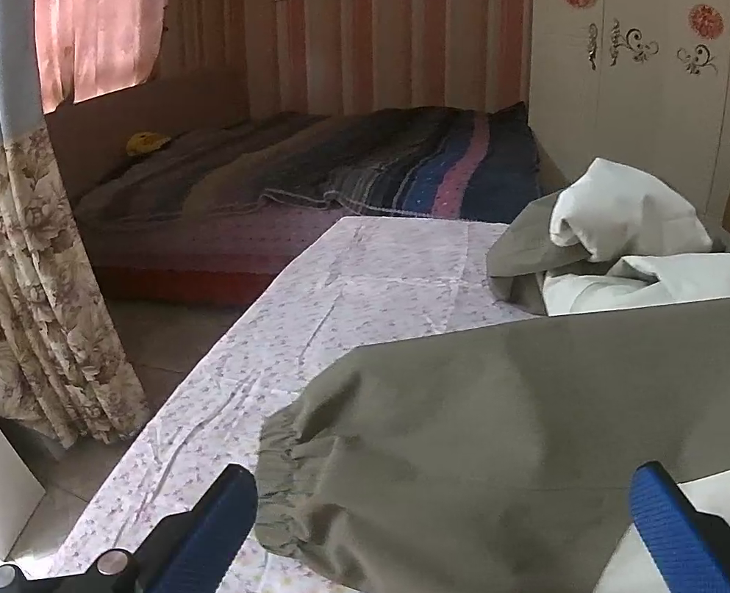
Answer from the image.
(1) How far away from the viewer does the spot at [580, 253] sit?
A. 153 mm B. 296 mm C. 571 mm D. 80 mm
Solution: B
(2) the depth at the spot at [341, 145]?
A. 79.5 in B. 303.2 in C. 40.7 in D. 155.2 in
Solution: A
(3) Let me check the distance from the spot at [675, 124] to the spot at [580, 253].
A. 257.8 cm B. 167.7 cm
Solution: A
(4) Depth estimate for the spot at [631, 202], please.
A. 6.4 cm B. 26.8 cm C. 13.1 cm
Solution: B
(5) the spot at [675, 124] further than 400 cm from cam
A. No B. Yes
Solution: A
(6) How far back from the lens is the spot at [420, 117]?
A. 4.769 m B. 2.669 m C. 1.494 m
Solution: B
